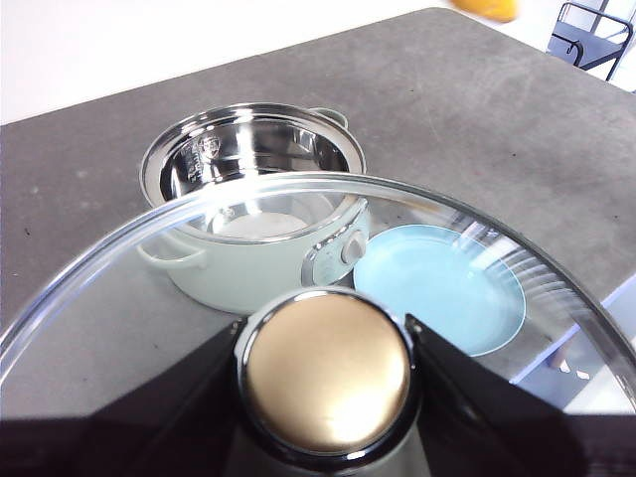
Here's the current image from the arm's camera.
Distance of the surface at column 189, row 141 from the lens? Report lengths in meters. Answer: 0.528
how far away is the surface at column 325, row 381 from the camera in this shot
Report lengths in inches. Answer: 3.8
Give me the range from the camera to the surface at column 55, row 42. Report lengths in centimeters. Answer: 71.9
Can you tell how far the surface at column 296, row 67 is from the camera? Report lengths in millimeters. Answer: 925
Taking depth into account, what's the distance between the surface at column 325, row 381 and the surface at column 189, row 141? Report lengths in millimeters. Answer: 482
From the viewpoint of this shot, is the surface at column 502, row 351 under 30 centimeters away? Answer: Nope
